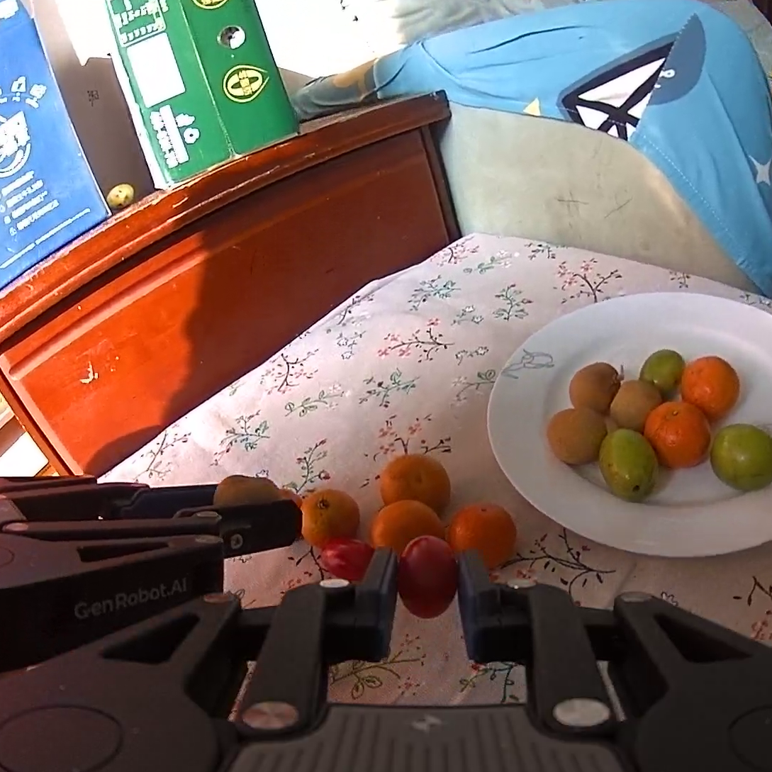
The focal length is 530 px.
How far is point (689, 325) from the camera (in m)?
0.304
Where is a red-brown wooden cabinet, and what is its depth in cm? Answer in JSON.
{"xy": [206, 293], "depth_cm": 39.4}
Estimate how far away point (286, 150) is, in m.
0.368
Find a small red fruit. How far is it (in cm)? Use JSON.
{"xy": [427, 573], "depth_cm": 13.1}
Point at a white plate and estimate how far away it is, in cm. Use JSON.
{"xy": [525, 428], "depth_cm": 27.5}
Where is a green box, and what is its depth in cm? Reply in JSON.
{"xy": [199, 66], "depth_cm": 29.3}
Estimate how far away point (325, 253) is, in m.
0.446
